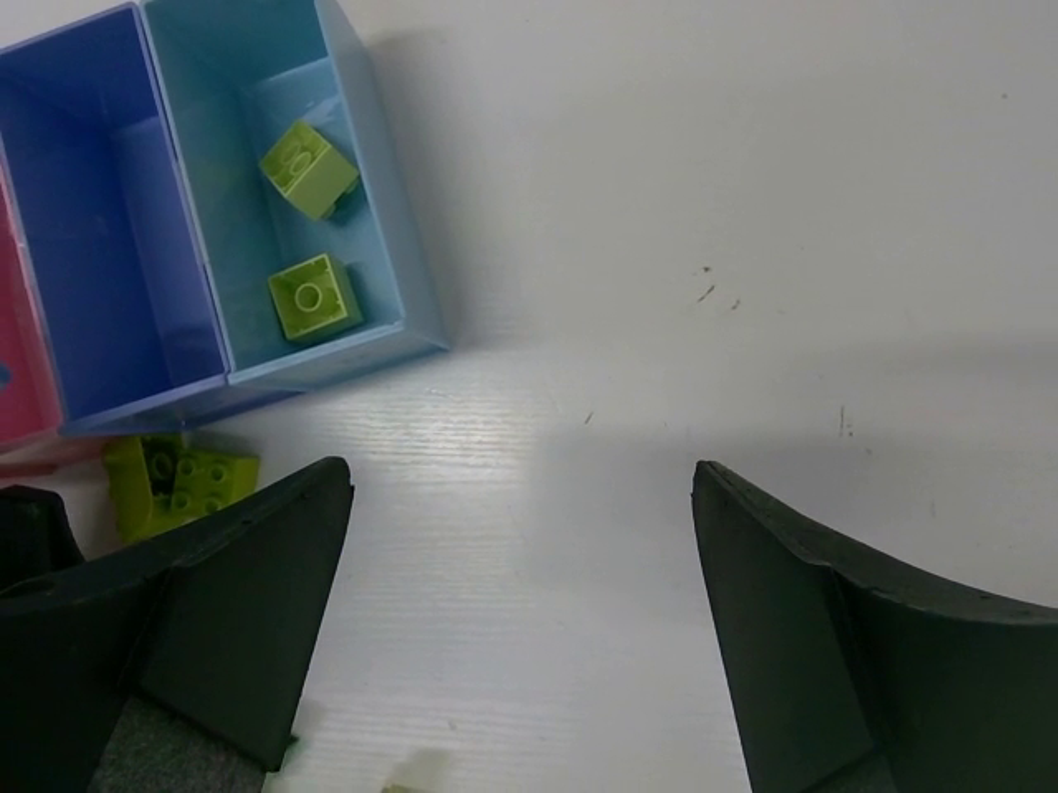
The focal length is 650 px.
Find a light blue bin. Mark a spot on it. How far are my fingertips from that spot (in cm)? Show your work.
Where the fingertips would meet: pixel (518, 475), depth ≈ 14.9 cm
Light blue bin: pixel (248, 66), depth ≈ 31.8 cm
Forward = object depth − fingertip depth = 31.8 − 14.9 = 16.9 cm
Right of the fingertips ≈ -14.0 cm
Down from the fingertips ≈ -18.0 cm
Distance = √(forward² + right² + down²) = √(16.9² + (-14.0)² + (-18.0)²) = 28.4 cm
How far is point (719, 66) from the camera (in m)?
0.312
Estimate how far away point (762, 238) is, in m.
0.306
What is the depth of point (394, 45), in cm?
33.0
